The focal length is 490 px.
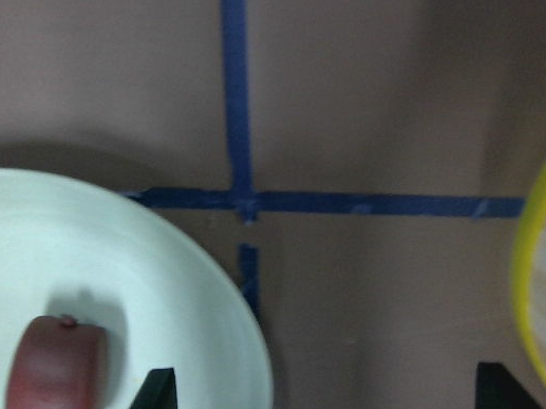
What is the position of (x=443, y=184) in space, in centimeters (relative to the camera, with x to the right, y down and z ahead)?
(7.5, -0.9, 21.5)

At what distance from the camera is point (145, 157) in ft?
0.70

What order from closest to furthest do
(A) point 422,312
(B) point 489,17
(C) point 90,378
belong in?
1. (B) point 489,17
2. (C) point 90,378
3. (A) point 422,312

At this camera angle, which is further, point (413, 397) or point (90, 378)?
point (413, 397)

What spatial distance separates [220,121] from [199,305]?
0.08 m

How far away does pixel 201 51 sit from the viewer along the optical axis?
0.20m

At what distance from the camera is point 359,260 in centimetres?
22.7

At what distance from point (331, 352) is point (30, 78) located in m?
0.18

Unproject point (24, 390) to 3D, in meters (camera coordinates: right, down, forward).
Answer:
(-0.102, 0.076, 0.203)

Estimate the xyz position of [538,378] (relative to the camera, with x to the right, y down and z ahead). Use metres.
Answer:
(0.135, 0.089, 0.246)

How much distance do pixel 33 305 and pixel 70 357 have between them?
0.04 meters

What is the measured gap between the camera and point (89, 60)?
20.1 centimetres

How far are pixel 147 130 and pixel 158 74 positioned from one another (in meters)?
0.02

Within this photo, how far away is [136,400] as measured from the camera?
0.13 meters

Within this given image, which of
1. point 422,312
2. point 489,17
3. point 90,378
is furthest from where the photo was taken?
point 422,312

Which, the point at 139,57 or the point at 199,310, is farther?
the point at 199,310

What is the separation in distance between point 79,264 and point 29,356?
43 millimetres

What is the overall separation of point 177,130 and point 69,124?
0.05 m

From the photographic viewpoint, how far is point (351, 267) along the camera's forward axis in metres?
0.23

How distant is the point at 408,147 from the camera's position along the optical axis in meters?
0.21

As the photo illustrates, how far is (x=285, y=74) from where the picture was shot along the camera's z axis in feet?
0.66

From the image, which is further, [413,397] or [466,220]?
[413,397]

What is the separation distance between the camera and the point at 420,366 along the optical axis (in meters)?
0.24
